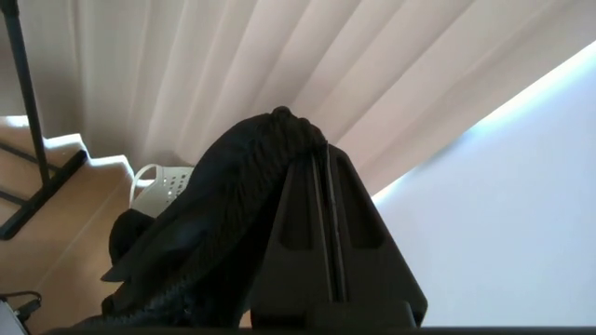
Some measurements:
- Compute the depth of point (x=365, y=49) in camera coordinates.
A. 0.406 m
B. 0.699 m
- B
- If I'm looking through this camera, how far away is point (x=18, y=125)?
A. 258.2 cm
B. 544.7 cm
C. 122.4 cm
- C
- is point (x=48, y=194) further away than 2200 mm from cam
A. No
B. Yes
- A
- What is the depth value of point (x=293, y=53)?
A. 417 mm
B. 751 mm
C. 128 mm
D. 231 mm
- B
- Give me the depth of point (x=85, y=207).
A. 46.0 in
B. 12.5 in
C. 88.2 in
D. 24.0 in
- A
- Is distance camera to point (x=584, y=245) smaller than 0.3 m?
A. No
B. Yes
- A
